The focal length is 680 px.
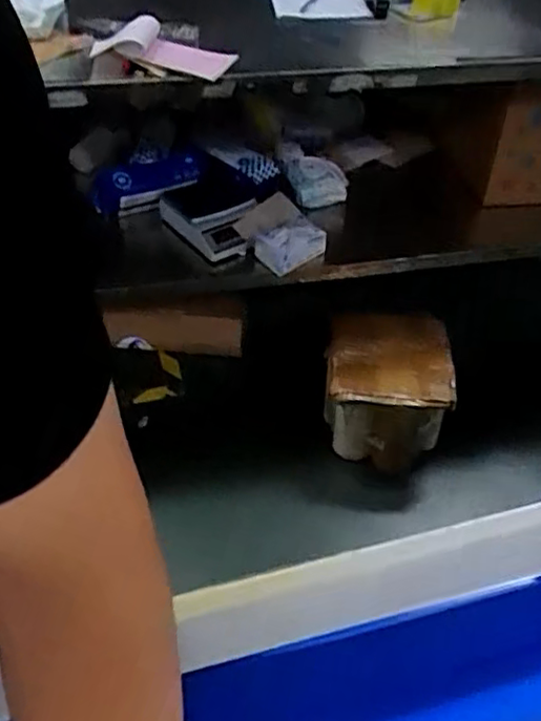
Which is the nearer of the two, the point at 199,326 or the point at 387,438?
the point at 387,438

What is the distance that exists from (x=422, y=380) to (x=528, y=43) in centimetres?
66.4

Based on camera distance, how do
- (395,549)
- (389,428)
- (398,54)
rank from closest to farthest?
(395,549) < (398,54) < (389,428)

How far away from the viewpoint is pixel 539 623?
1.730 feet

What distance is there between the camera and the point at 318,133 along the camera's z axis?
5.406 ft

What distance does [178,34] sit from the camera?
3.683 feet

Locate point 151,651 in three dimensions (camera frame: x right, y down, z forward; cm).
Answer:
(-5.5, 13.5, 32.0)

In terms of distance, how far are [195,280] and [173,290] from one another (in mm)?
103

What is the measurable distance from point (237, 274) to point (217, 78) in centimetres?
48.0

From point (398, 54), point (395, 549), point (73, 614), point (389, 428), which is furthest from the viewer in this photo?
point (389, 428)

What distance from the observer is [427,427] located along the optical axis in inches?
57.79

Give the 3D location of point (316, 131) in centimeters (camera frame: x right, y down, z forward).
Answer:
(11.5, -56.7, 165.6)

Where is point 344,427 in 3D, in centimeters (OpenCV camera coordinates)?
(16.0, 14.5, 147.0)

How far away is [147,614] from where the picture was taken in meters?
0.320

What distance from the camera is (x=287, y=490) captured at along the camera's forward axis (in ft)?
5.417

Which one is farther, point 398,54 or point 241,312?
point 241,312

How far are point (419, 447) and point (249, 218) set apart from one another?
0.626 meters

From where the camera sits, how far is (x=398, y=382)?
4.496ft

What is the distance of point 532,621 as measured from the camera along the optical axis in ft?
1.733

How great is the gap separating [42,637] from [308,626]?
231 mm

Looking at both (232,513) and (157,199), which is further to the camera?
(232,513)

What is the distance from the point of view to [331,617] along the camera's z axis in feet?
1.629

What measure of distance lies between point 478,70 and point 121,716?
45.26 inches
